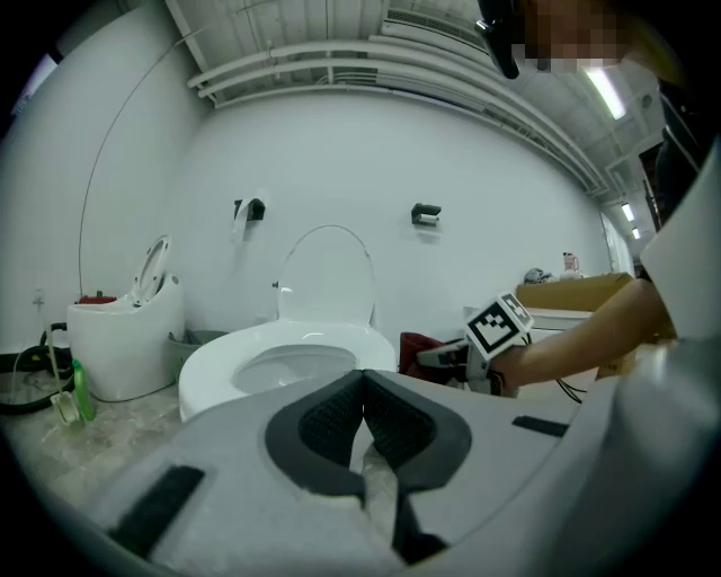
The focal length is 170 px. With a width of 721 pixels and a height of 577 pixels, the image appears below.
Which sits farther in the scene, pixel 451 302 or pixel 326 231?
pixel 451 302

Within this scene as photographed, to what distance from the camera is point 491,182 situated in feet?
3.685

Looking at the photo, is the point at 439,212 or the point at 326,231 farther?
the point at 439,212

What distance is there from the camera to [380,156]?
1.054m

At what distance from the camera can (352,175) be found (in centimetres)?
102.4

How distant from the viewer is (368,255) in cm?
65.1

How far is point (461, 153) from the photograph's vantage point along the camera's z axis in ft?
3.686

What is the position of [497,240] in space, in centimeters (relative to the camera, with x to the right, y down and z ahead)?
(104.3, -36.3, 107.8)

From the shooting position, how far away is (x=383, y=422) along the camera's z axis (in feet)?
0.248

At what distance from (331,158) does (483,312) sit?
130.8cm

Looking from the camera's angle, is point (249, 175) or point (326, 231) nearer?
point (326, 231)

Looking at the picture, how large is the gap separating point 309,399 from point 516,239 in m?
1.728

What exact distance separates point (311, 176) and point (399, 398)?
1279 mm

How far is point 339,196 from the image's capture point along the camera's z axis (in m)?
1.007

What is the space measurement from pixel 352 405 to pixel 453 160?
1694 millimetres

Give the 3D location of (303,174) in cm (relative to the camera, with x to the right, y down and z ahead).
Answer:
(-39.0, -77.4, 100.0)

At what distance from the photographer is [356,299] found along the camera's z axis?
599 millimetres

